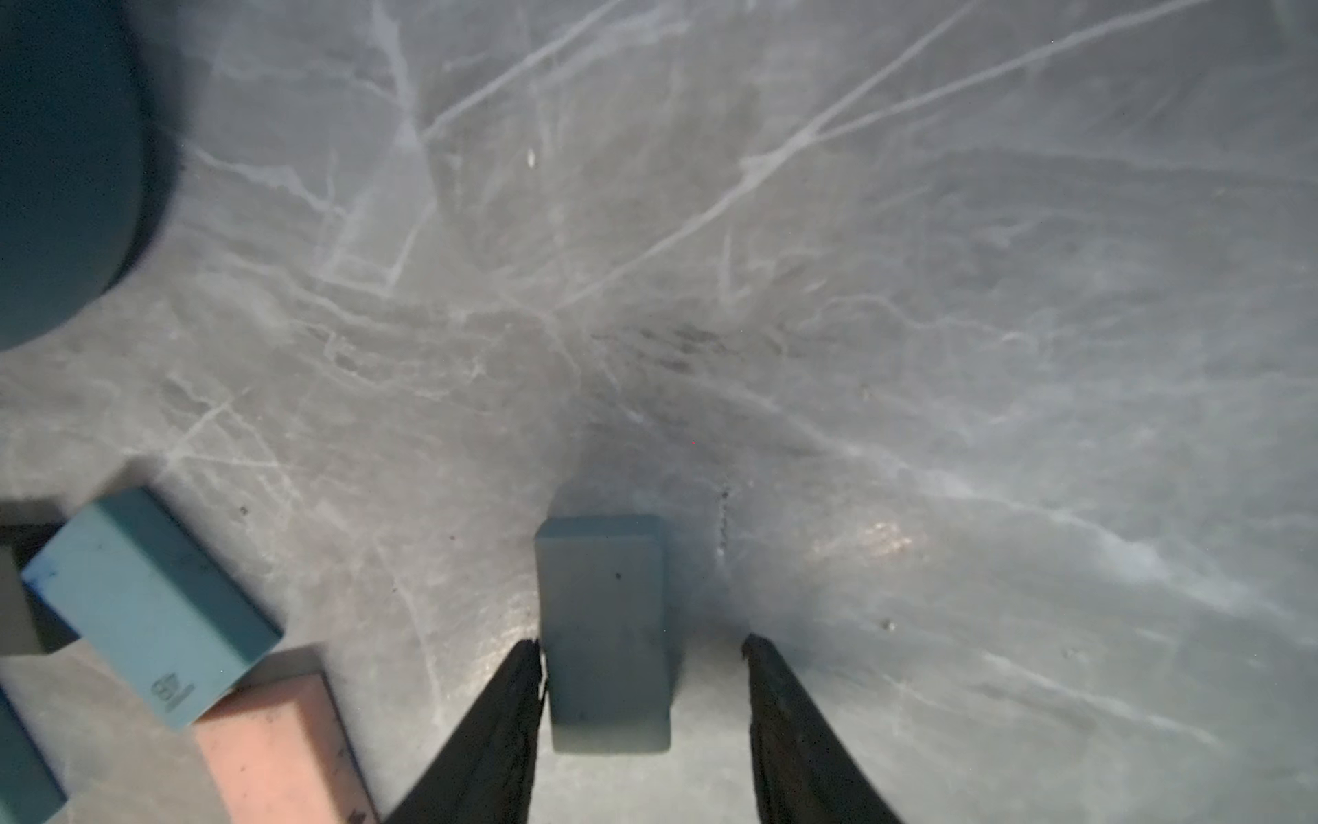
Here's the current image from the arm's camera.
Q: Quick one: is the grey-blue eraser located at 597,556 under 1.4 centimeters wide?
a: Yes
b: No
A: b
